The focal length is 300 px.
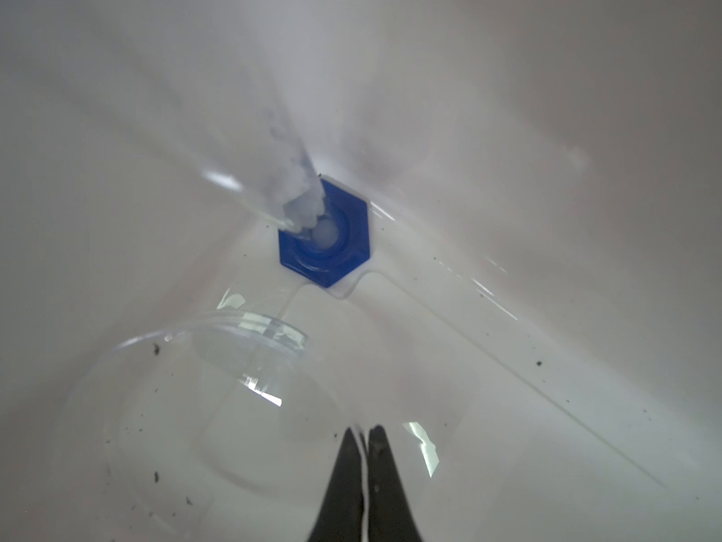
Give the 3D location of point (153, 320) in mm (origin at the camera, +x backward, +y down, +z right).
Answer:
(-135, 21, -92)

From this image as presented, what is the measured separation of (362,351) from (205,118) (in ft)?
0.391

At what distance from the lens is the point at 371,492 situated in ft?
0.227

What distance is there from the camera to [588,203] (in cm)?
13.7

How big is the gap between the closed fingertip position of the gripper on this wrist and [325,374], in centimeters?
4.4

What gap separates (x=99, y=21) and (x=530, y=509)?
27.9cm

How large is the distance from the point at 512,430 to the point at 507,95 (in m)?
0.142

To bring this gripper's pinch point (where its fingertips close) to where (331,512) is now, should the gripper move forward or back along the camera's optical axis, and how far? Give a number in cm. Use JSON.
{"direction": "back", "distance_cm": 3.1}

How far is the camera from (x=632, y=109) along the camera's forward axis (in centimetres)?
13.8

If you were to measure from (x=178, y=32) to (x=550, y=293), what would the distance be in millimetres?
199

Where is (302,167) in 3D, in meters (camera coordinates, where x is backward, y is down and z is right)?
(-0.136, -0.043, -0.026)

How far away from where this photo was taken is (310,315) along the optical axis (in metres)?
0.135

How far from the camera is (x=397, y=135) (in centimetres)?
13.6

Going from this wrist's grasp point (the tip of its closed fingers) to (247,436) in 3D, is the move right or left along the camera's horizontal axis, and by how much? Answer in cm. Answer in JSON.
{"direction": "left", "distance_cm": 5.0}

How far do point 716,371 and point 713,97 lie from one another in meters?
0.118

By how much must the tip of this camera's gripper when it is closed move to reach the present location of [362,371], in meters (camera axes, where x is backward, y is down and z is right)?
(-0.041, -0.009, 0.001)

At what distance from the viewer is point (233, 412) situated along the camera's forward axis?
135 mm

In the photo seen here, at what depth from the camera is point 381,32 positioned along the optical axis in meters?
0.137

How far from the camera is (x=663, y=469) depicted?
0.453 ft

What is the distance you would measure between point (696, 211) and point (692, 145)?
0.093ft

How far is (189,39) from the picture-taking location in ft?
0.443

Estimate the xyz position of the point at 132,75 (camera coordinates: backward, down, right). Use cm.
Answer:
(-13.4, -8.1, -10.0)
